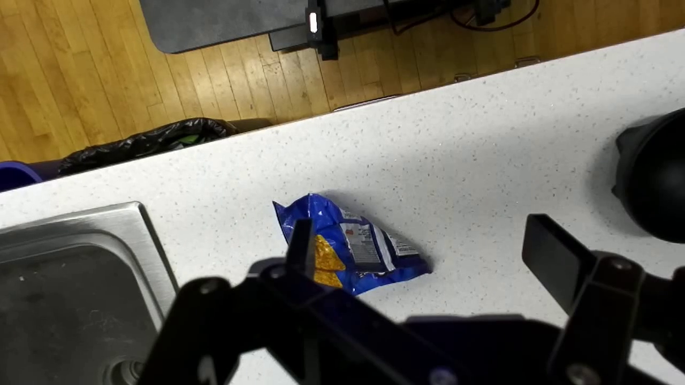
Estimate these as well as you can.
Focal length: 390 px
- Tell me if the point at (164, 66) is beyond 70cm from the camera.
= yep
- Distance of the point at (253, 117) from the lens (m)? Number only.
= 1.307
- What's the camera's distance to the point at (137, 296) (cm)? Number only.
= 47.0
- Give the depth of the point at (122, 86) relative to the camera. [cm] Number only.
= 128.8
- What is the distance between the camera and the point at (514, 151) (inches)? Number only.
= 15.5
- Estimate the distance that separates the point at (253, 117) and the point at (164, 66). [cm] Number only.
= 32.4
